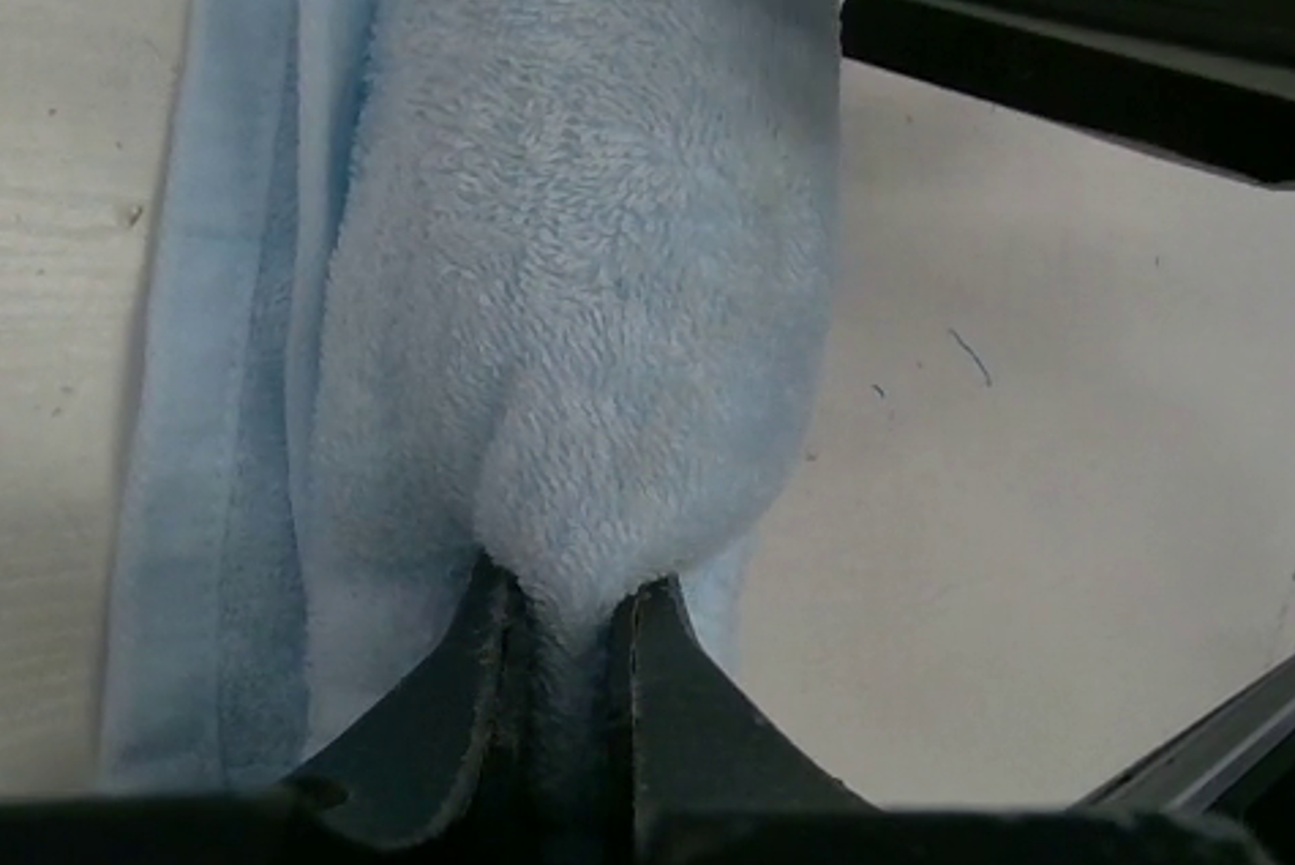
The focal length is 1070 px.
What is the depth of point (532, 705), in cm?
11.6
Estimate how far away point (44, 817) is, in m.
0.034
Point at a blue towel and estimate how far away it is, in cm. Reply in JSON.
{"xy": [554, 358], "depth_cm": 13.0}
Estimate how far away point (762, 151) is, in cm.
14.0
